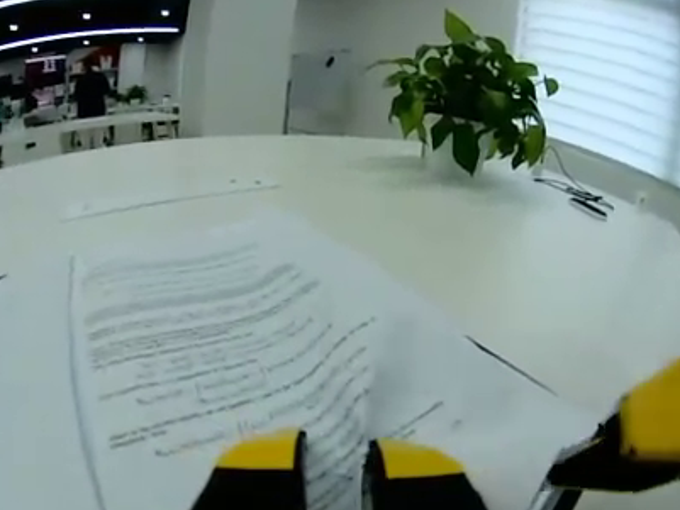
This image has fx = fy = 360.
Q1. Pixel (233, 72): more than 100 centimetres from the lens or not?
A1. Yep

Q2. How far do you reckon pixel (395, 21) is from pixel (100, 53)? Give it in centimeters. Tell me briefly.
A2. The vector from pixel (395, 21) to pixel (100, 53) has a length of 568 centimetres.

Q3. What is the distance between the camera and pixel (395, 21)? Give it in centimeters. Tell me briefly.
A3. Pixel (395, 21) appears at a camera distance of 259 centimetres.

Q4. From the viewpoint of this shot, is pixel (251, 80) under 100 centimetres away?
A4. Nope

